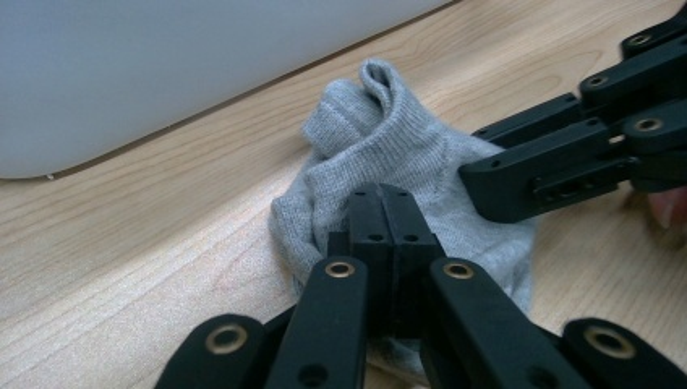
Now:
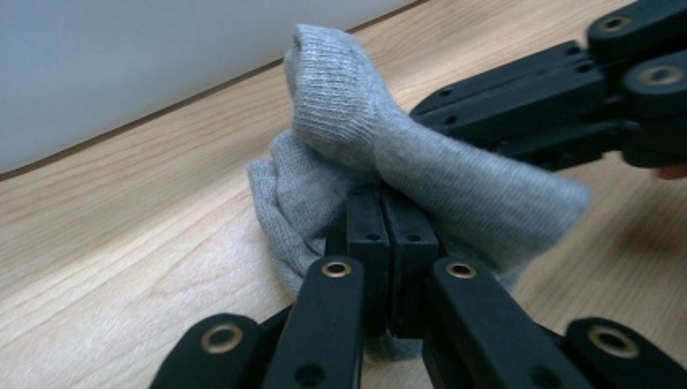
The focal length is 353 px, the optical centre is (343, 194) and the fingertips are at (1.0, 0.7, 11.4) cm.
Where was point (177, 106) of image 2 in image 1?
[222, 105]
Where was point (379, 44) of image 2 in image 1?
[412, 46]
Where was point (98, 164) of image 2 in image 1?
[149, 162]
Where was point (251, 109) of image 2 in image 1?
[294, 109]
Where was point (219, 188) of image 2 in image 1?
[270, 187]
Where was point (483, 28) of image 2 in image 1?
[511, 31]
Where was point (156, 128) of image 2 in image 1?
[203, 127]
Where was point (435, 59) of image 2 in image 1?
[467, 61]
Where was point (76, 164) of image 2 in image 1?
[129, 162]
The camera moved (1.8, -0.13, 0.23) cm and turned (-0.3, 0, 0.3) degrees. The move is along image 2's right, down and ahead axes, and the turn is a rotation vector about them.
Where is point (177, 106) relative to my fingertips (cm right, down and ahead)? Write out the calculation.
Same point in image 1: (222, 105)
Lens distortion: small
With the camera's turn undone = (222, 105) rotated by (0.3, 0, -0.3) degrees = (221, 104)
Disparity in x = 221 - 177 = 44 px
Pixels from centre = 221 - 343 = -122 px
Depth = (focal length · move right - pixels from centre · move ahead) / disparity = (353 · 1.8 - (-122) · 0.23) / 44 = (635.4 - (-28.06)) / 44 = 663.46 / 44 = 15.1 cm
Right of the camera = (x - centre x) · depth / focal length = (177 - 343) · 15.1 / 353 = -7.1 cm
Down from the camera = (y - centre y) · depth / focal length = (106 - 194) · 15.1 / 353 = -3.8 cm
Offset = (right, down, depth) - fingertips = (-7.1, -3.8, 15.1) - (1.0, 0.7, 11.4) = (-8.1, -4.5, 3.7) cm
Is that point where the fingertips would close? no
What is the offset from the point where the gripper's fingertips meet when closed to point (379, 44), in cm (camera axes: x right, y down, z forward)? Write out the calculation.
Same point in image 1: (412, 46)
Lens distortion: small
With the camera's turn undone = (412, 46) rotated by (0.3, 0, -0.3) degrees = (411, 43)
Disparity in x = 411 - 379 = 32 px
Pixels from centre = 411 - 343 = 68 px
Depth = (focal length · move right - pixels from centre · move ahead) / disparity = (353 · 1.8 - 68 · 0.23) / 32 = (635.4 - 15.64) / 32 = 619.76 / 32 = 19.4 cm
Right of the camera = (x - centre x) · depth / focal length = (379 - 343) · 19.4 / 353 = 2.0 cm
Down from the camera = (y - centre y) · depth / focal length = (44 - 194) · 19.4 / 353 = -8.2 cm
Offset = (right, down, depth) - fingertips = (2.0, -8.2, 19.4) - (1.0, 0.7, 11.4) = (1.0, -8.9, 8.0) cm
Is that point where the fingertips would close? no
